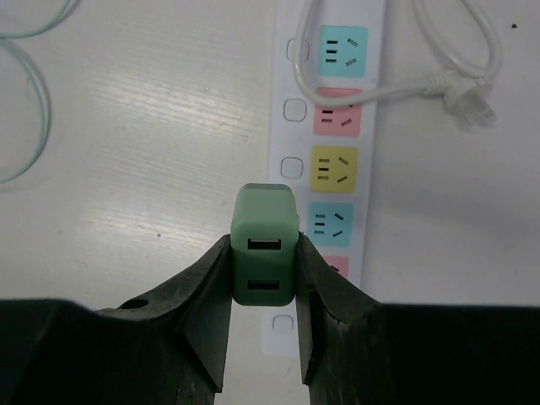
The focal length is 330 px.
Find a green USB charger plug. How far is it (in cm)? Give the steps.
Position in the image: (264, 245)
Edges: (231, 245), (295, 245)
Size in the image = 295 - 231 = 64 px
Physical size ≈ 2.4 cm
Depth = focal length * physical size / size in the image = 330 * 2.4 / 64 = 12.4 cm
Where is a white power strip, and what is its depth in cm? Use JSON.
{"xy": [337, 168], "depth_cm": 24.5}
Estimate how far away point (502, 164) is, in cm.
27.2
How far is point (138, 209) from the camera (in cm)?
28.2
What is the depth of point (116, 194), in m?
0.281
